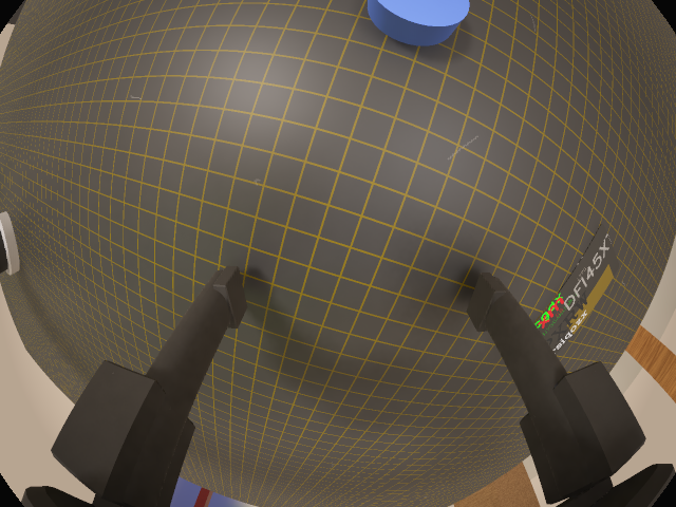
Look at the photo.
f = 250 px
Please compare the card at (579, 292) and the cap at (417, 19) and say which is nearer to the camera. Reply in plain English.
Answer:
Comparing how far the card at (579, 292) and the cap at (417, 19) are from the camera, the nearer is the cap.
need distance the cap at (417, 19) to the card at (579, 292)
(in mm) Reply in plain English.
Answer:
Taking depth into account, the cap at (417, 19) and the card at (579, 292) are 177 mm apart.
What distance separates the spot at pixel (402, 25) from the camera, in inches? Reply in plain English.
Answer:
The estimated depth of the spot at pixel (402, 25) from the camera is 2.5 in.
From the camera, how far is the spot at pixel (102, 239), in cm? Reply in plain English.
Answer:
The camera is separated from the spot at pixel (102, 239) by 11.4 cm.
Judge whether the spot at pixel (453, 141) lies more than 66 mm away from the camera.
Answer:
Yes.
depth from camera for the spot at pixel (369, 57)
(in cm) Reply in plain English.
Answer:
The range from the camera to the spot at pixel (369, 57) is 8.1 cm.
